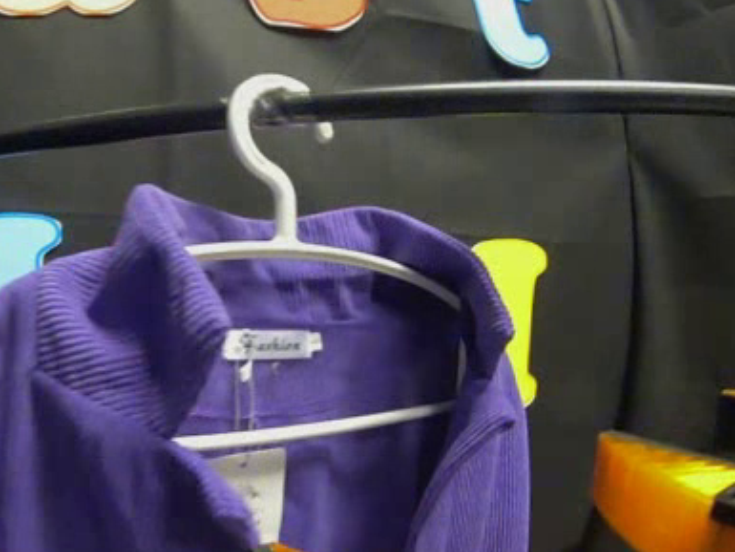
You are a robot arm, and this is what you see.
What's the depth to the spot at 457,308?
354 mm
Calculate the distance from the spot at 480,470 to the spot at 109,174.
628 mm
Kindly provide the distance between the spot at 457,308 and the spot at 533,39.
866 mm
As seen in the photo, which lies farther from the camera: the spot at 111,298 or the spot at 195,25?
The spot at 195,25
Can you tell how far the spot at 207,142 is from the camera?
792 mm
